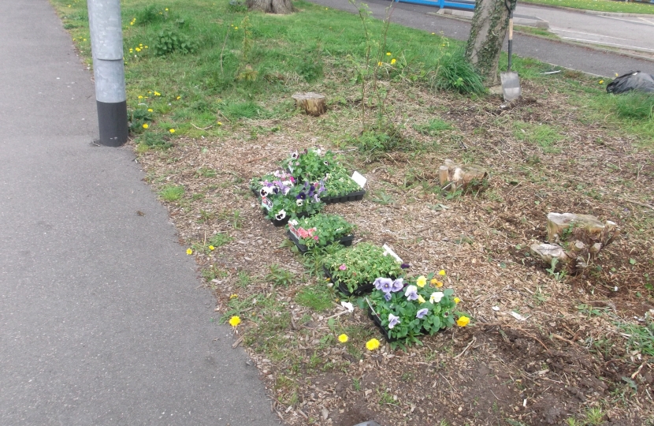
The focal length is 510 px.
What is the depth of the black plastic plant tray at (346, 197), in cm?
446.5
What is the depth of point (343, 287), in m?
3.301
